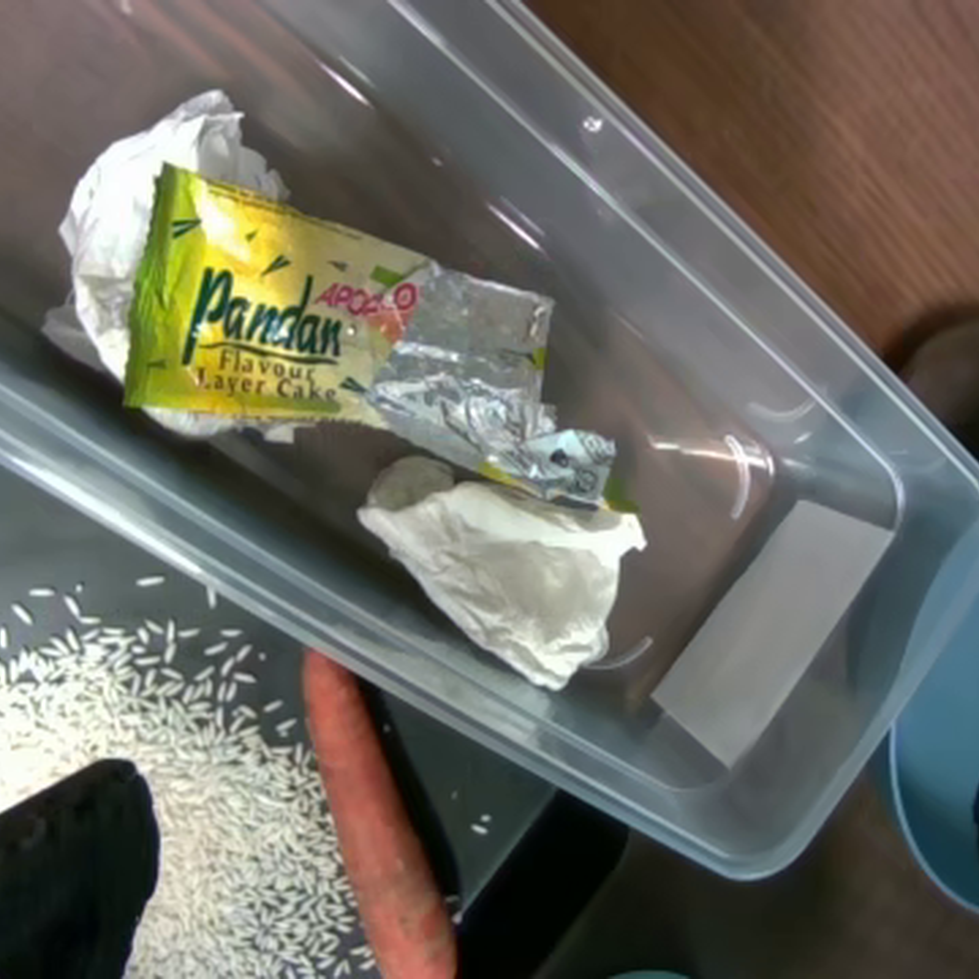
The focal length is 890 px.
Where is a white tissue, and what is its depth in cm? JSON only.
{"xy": [509, 556], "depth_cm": 26.2}
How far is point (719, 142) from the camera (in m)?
0.31
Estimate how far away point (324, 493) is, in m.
0.27
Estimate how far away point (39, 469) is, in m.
0.17
